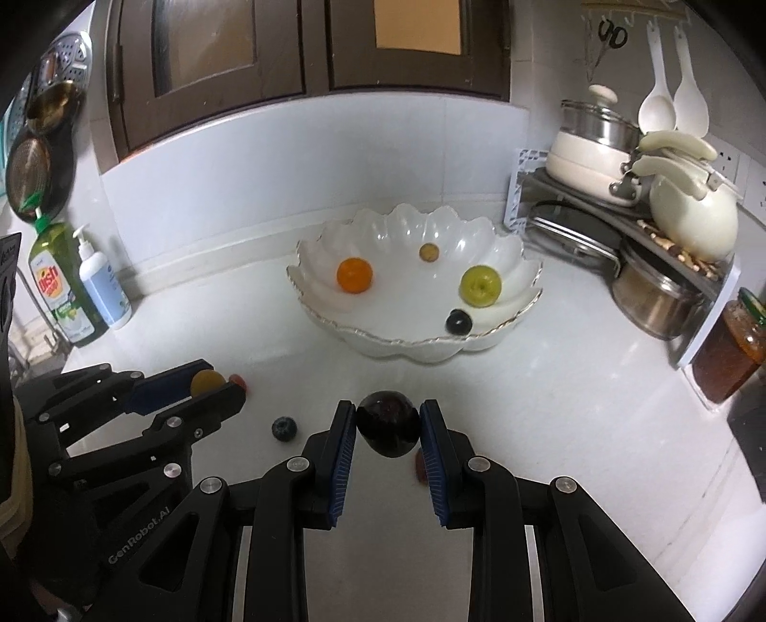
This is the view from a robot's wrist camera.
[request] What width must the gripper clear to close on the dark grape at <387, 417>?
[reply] 0.023 m
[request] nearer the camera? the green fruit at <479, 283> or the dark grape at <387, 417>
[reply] the dark grape
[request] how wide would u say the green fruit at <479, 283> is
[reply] 0.047 m
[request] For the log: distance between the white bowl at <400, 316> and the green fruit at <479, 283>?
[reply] 0.096 m
